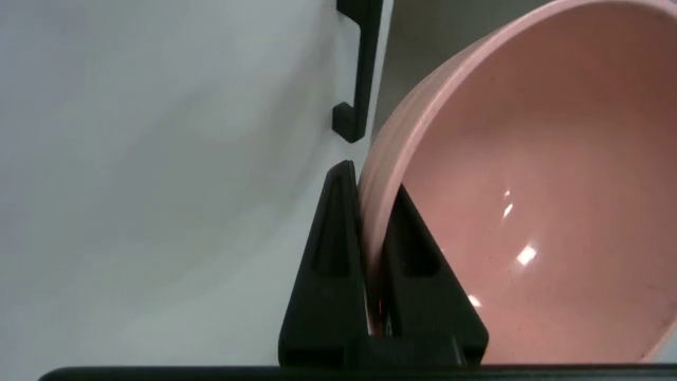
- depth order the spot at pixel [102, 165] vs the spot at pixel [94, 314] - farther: the spot at pixel [94, 314]
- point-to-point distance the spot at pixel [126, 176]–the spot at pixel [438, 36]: 580 millimeters
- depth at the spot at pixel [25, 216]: 145 millimeters
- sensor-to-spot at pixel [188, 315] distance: 279 millimeters
